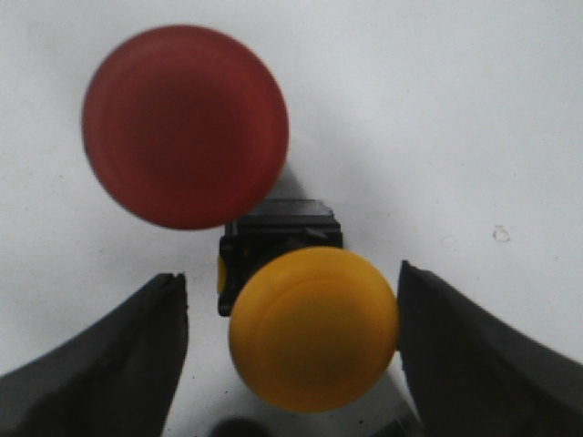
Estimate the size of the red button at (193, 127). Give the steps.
Physical span: about 3.7 cm
Edge pixels: (83, 127), (287, 127)
Span in pixels = 287 - 83 = 204 px
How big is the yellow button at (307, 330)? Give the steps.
Physical span: about 3.7 cm
Edge pixels: (230, 330), (397, 330)
Span in pixels = 397 - 230 = 167 px
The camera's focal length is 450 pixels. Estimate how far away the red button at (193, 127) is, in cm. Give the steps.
Depth = focal length * physical span / span in pixels = 450 * 3.7 / 204 = 8.2 cm
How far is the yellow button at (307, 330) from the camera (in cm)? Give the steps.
Depth = focal length * physical span / span in pixels = 450 * 3.7 / 167 = 10.0 cm
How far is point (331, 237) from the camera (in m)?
0.130
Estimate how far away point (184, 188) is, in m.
0.085
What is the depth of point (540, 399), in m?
0.066
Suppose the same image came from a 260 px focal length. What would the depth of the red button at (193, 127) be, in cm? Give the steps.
Depth = focal length * physical span / span in pixels = 260 * 3.7 / 204 = 4.7 cm
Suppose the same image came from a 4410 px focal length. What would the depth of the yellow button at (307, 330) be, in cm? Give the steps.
Depth = focal length * physical span / span in pixels = 4410 * 3.7 / 167 = 97.7 cm
